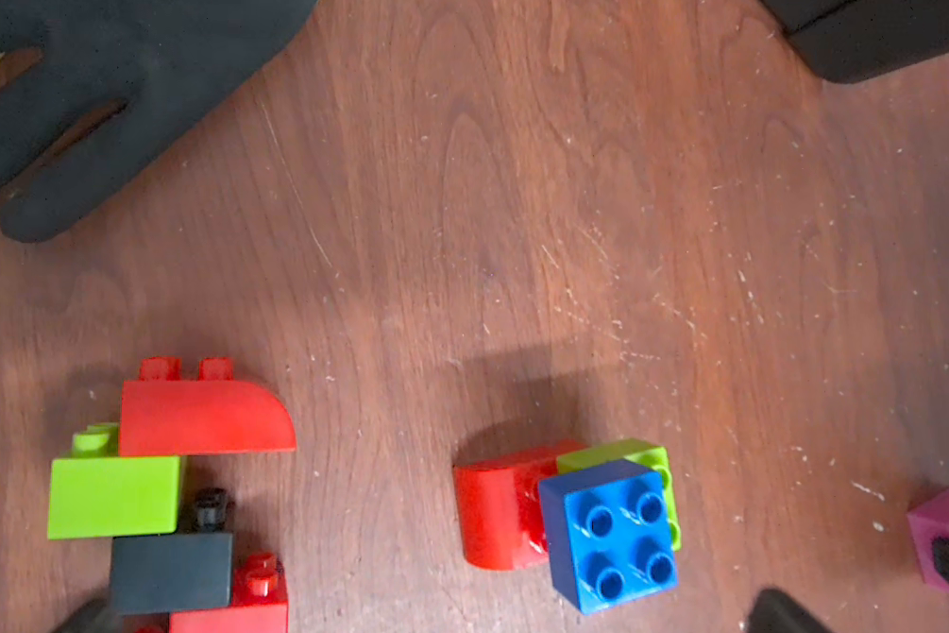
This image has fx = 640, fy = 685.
(1) can u tell if the lime green brick seen at (117, 495) is left or right of gripper
Solution: Left.
(2) Gripper aimed at the blue brick seen at (601, 504), within 3 centimetres?
Solution: No.
(3) Tell me the distance from the camera to the blue brick seen at (601, 504).
Solution: About 18.0 centimetres.
(4) With 4.4 centimetres more along my pointing direction, would I still be short of the lime green brick seen at (117, 495)?
Solution: Yes.
